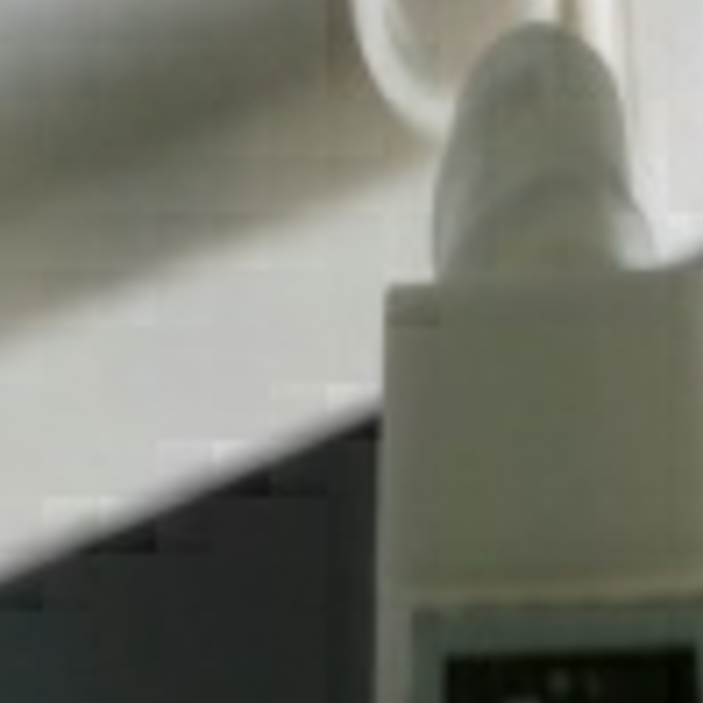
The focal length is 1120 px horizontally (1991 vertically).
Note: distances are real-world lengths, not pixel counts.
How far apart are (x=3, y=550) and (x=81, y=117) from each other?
0.154ft

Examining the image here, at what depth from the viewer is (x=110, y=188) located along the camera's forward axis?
8.48 inches

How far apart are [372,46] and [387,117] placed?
20mm

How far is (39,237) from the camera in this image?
0.701 feet

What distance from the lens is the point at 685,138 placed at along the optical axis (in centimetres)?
19.0

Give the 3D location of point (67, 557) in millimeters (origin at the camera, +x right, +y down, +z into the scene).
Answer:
(-61, 25, 255)

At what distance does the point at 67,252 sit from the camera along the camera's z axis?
20.9cm

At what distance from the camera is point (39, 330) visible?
0.20m

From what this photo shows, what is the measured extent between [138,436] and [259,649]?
70 mm

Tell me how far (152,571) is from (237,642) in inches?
0.90

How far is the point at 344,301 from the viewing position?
0.661ft

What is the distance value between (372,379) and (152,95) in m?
0.05

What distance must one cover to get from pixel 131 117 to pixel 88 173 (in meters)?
0.01

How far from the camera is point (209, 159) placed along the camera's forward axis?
211 millimetres

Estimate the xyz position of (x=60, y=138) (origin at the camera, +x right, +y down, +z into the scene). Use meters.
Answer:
(-0.052, -0.022, 0.215)

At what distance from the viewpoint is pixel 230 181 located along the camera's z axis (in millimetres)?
206

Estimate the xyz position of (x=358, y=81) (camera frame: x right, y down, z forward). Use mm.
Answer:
(1, -28, 209)

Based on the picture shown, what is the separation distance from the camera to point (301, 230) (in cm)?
19.6
